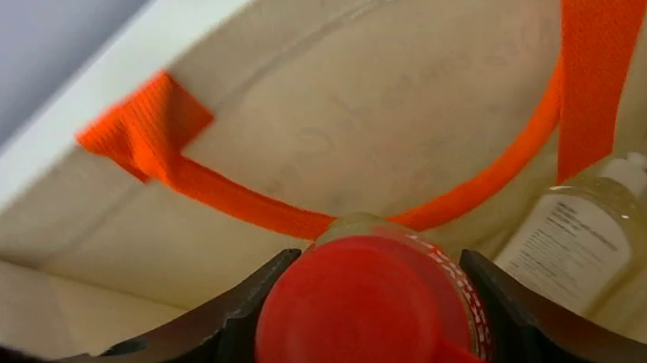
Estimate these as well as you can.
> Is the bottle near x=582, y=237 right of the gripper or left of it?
right
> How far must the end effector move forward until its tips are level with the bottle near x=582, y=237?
3.7 in
